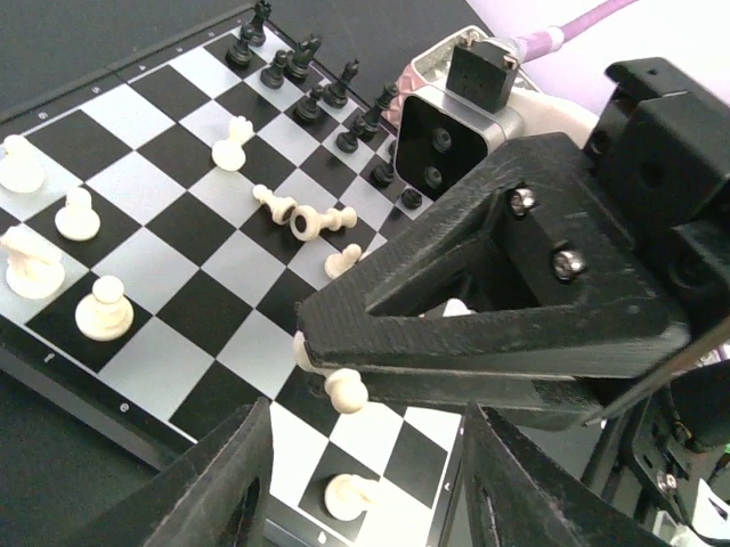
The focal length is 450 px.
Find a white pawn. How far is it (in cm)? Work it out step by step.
Pixel: (105, 312)
Opposite edges: (87, 296), (129, 327)
Size in the image = √((129 − 87)² + (327 − 296)²) = 52 px
True size ≈ 1.9 cm
Distance from the camera = focal length × true size ÷ size in the image = 450 × 1.9 ÷ 52 = 16.4 cm
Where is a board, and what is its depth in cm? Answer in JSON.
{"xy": [217, 278], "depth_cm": 21.1}
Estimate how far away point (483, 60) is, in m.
0.151
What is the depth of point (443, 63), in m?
0.461
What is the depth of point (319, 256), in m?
0.248
